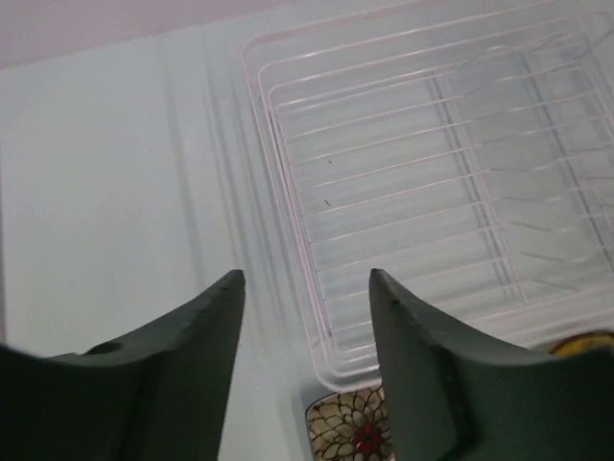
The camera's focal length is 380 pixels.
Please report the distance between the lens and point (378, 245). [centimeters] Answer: Approx. 39.9 cm.
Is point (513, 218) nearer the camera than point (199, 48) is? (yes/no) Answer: Yes.
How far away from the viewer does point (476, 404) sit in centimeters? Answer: Approx. 5.6 cm.
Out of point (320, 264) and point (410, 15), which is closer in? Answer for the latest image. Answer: Point (320, 264).
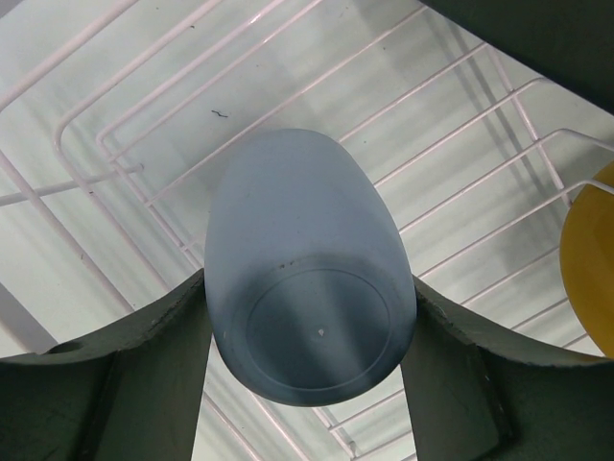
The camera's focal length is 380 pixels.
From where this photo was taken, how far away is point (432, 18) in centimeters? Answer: Approx. 19.5 cm.
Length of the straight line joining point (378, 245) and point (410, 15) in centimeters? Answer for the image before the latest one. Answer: Approx. 29.4 cm.
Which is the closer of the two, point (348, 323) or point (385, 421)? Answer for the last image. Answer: Point (348, 323).
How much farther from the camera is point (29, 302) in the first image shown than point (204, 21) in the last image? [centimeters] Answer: 21.3 cm.
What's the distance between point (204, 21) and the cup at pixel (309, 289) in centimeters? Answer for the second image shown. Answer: Approx. 17.1 cm.
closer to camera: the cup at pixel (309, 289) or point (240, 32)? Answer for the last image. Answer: The cup at pixel (309, 289).
